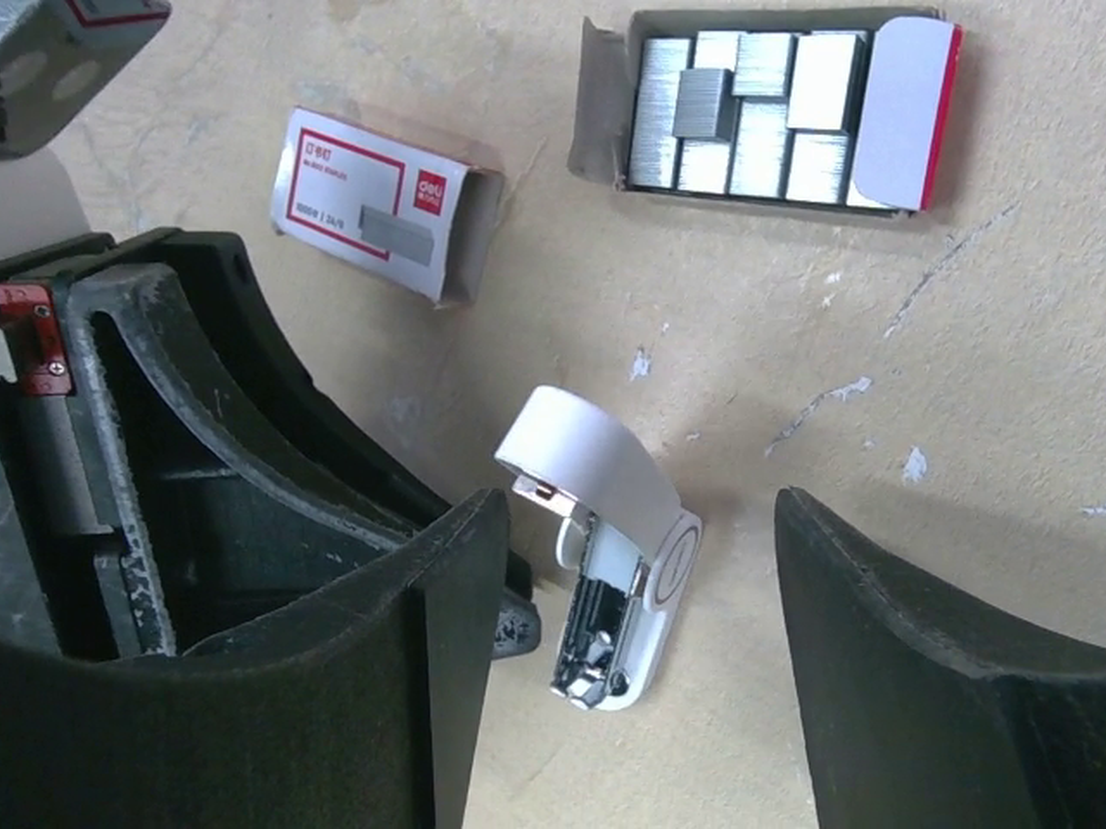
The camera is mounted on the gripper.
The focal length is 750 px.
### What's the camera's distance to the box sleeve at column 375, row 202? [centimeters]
20.5

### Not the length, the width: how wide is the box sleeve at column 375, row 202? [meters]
0.037

